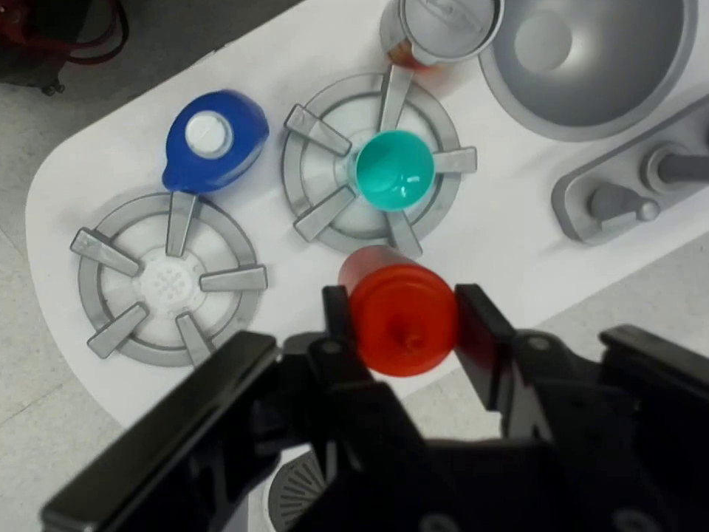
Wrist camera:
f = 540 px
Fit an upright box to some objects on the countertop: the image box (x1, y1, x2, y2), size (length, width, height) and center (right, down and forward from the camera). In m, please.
1. blue bottle: [162, 90, 270, 194]; [0.063, 0.048, 0.127]; [-0.081, -0.072, 0.326] m

